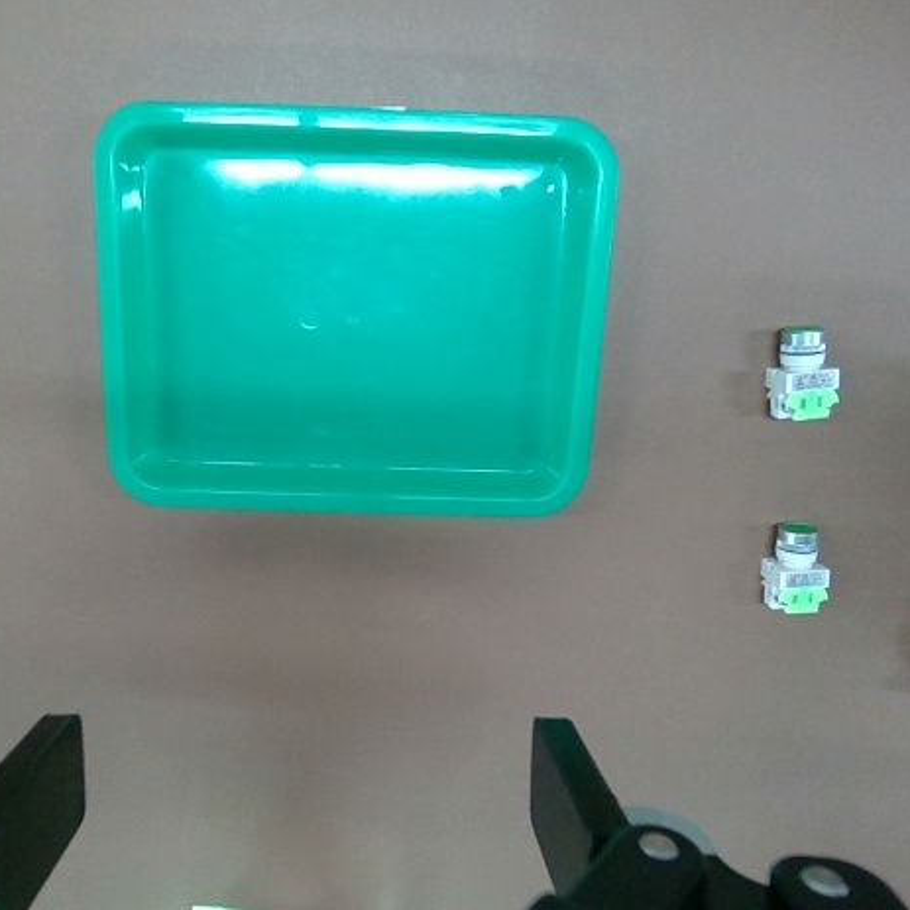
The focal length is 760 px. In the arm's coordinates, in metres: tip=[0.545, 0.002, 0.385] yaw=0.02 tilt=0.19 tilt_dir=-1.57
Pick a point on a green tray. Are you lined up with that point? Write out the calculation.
Green tray: pixel (352, 323)
Spot straight below the gripper: (343, 384)
Error right in the picture: about 0.007 m
Error up in the picture: about 0.044 m
Picture right, in the arm's axes = (cos(yaw), sin(yaw)) = (cos(0.02), sin(0.02)) = (1.000, 0.020)
Picture up, in the arm's axes = (-sin(yaw), cos(yaw)) = (-0.020, 1.000)
Move = error right * picture right + error up * picture up = 0.007 * (1.000, 0.020) + 0.044 * (-0.020, 1.000) = (0.006, 0.044) m
Goal = tip + move = (0.545, 0.002) + (0.006, 0.044) = (0.551, 0.046) m
Length of the move = sqrt(0.006^2 + 0.044^2) = 0.044 m
Lined up (within 0.02 m)? 0.044 >= 0.02, so no
